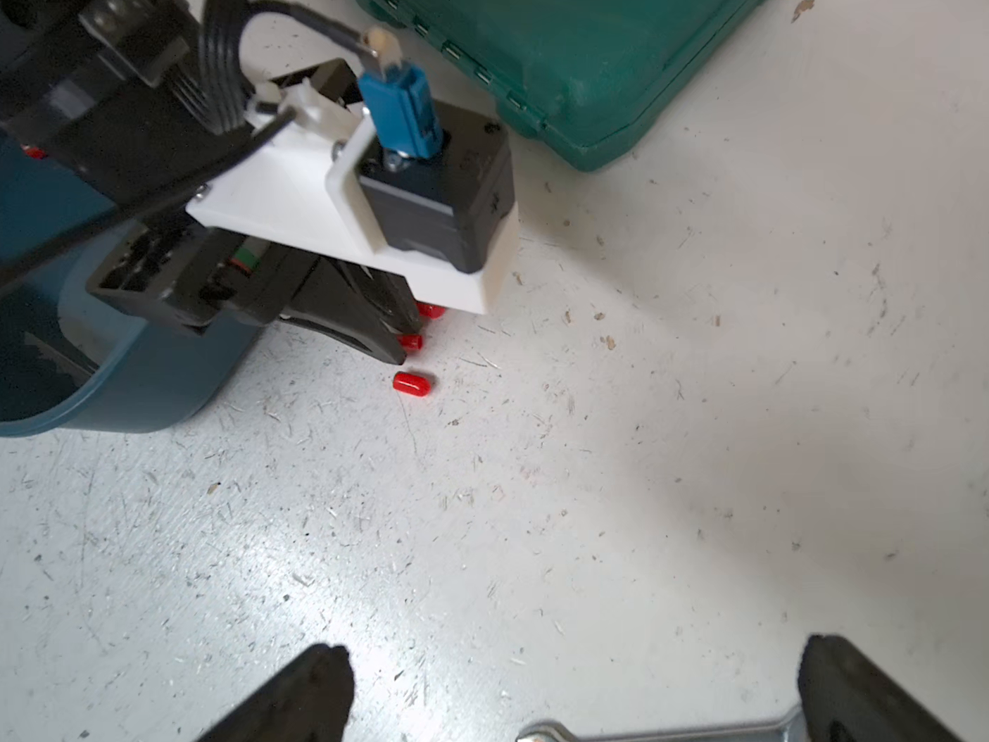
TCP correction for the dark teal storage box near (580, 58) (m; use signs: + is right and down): (+0.00, -0.12)
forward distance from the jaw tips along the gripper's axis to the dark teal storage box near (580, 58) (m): 0.20
